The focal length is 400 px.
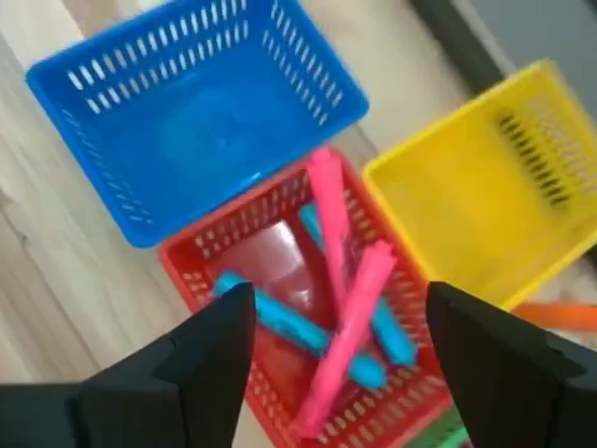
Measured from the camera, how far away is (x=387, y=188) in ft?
0.925

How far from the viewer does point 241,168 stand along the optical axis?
27.1cm

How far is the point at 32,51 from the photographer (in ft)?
0.873

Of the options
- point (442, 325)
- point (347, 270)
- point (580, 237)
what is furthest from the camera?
point (580, 237)

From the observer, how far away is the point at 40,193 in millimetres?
252

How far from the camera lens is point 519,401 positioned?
68 mm

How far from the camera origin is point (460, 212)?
28.9cm

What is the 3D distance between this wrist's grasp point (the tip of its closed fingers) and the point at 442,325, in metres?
0.027

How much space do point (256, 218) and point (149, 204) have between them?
0.232ft

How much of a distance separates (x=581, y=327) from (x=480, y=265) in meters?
0.072

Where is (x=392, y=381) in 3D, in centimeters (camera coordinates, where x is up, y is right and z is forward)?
(-9.9, 5.9, 25.2)

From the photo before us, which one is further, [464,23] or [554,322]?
[464,23]

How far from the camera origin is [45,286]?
243 mm

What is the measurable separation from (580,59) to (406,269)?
0.323 meters

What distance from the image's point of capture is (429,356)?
0.240 metres

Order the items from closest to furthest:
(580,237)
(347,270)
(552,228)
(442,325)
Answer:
(442,325) < (347,270) < (580,237) < (552,228)

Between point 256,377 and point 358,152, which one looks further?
point 358,152

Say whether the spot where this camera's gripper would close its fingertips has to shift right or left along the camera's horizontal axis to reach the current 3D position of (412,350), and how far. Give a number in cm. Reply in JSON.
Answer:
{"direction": "right", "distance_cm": 6.0}

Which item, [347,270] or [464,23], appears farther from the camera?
[464,23]

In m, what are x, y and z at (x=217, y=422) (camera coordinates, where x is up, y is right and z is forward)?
(-0.037, -0.015, 0.074)

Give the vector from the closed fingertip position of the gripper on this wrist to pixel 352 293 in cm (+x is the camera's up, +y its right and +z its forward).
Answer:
(-1.9, 1.8, 11.5)

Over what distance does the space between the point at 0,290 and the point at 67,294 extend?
3.8 cm

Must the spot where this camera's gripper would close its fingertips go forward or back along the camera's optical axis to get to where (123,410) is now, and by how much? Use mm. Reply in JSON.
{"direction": "back", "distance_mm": 66}

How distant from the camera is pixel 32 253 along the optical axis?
0.245 meters

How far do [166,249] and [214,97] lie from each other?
12.4 cm

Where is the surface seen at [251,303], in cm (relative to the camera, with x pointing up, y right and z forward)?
(-2.0, -1.2, 10.0)

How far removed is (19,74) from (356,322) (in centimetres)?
26.6
